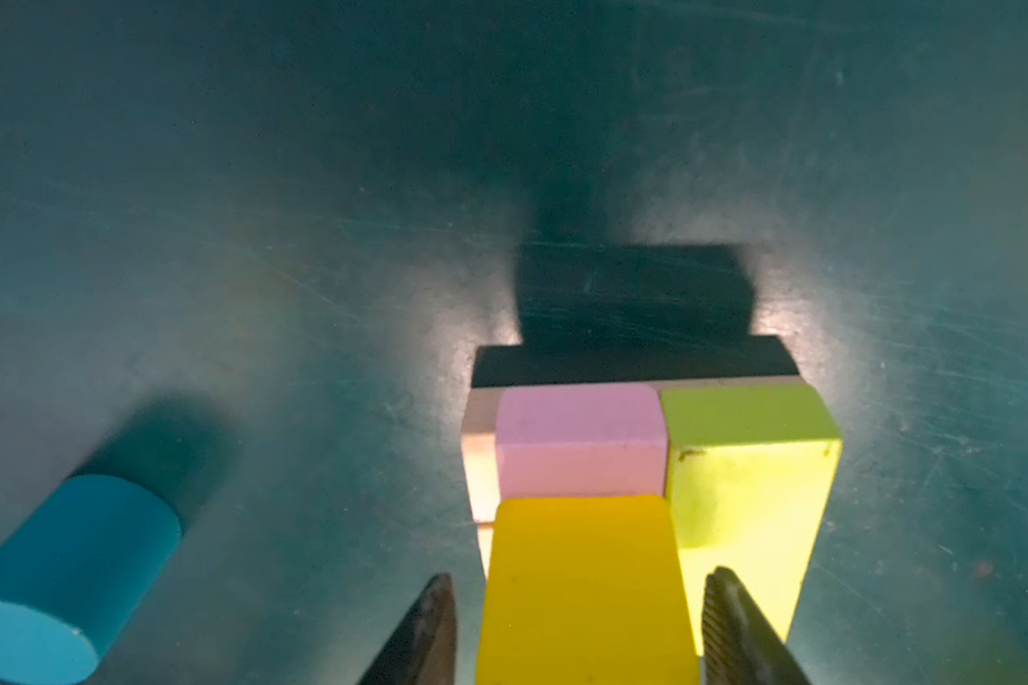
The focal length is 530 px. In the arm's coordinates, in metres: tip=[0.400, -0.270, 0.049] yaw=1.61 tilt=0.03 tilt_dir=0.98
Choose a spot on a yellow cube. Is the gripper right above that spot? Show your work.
Yellow cube: pixel (586, 646)
Where the gripper would land: (568, 441)
Error right in the image ≈ 0.002 m
Error up in the image ≈ 0.013 m, after correcting for the viewing angle (in raw pixels, the point is below the landing spot)
Image right, in the arm's axes = (cos(yaw), sin(yaw)) = (cos(1.61), sin(1.61)) = (-0.039, 0.999)
Image up, in the arm's axes = (-sin(yaw), cos(yaw)) = (-0.999, -0.039)
Move = error right · image right + error up · image up = 0.002 · (-0.039, 0.999) + 0.013 · (-0.999, -0.039) = (-0.013, 0.001) m
Target = tip + move = (0.400, -0.270) + (-0.013, 0.001) = (0.387, -0.269) m
Distance to move = √((-0.013)² + 0.001²) = 0.013 m
Lined up (within 0.02 m)? 0.013 < 0.02, so yes
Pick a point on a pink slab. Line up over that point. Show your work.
Pink slab: pixel (581, 441)
Where the gripper would land: (568, 441)
Error right in the image ≈ 0.002 m
Error up in the image ≈ 0.026 m
Image right, in the arm's axes = (cos(yaw), sin(yaw)) = (cos(1.61), sin(1.61)) = (-0.039, 0.999)
Image up, in the arm's axes = (-sin(yaw), cos(yaw)) = (-0.999, -0.039)
Move = error right · image right + error up · image up = 0.002 · (-0.039, 0.999) + 0.026 · (-0.999, -0.039) = (-0.026, 0.001) m
Target = tip + move = (0.400, -0.270) + (-0.026, 0.001) = (0.374, -0.269) m
Distance to move = √((-0.026)² + 0.001²) = 0.026 m
Lined up before the move (within 0.02 m)? 0.026 ≥ 0.02, so no
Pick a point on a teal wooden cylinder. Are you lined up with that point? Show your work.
Teal wooden cylinder: pixel (30, 623)
Where the gripper would land: (568, 441)
Error right in the image ≈ -0.110 m
Error up in the image ≈ -0.015 m
Image right, in the arm's axes = (cos(yaw), sin(yaw)) = (cos(1.61), sin(1.61)) = (-0.039, 0.999)
Image up, in the arm's axes = (-sin(yaw), cos(yaw)) = (-0.999, -0.039)
Move = error right · image right + error up · image up = -0.110 · (-0.039, 0.999) + (-0.015) · (-0.999, -0.039) = (0.019, -0.109) m
Target = tip + move = (0.400, -0.270) + (0.019, -0.109) = (0.419, -0.379) m
Distance to move = √(0.019² + (-0.109)²) = 0.111 m
Lined up (within 0.02 m)? 0.111 ≥ 0.02, so no
